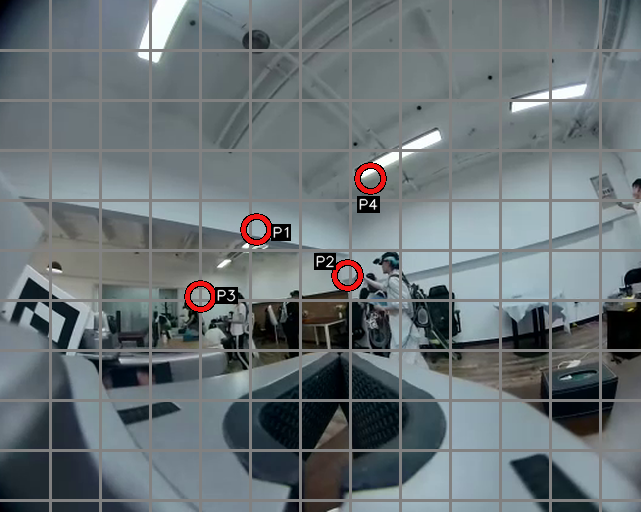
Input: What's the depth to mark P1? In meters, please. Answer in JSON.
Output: {"answer_m": 2.54}
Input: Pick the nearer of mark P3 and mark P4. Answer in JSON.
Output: {"answer": "mark P4"}
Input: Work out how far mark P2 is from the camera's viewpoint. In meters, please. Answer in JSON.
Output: {"answer_m": 4.03}
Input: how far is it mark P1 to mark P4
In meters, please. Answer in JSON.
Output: {"answer_m": 2.32}
